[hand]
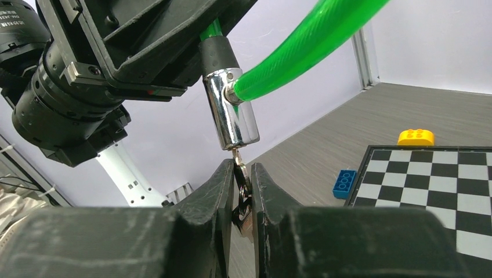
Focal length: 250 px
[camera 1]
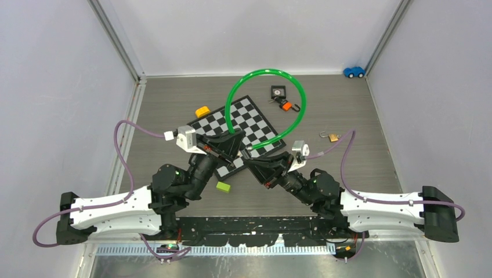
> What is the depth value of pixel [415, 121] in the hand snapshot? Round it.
About 60 cm.
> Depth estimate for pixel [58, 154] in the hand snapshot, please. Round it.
About 22 cm.
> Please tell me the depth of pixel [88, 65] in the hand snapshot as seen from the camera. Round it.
About 14 cm.
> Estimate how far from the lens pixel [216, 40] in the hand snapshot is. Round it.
About 13 cm.
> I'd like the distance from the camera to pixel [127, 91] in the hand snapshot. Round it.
About 15 cm.
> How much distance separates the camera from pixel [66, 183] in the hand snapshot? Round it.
About 64 cm.
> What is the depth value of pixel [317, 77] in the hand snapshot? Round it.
About 84 cm.
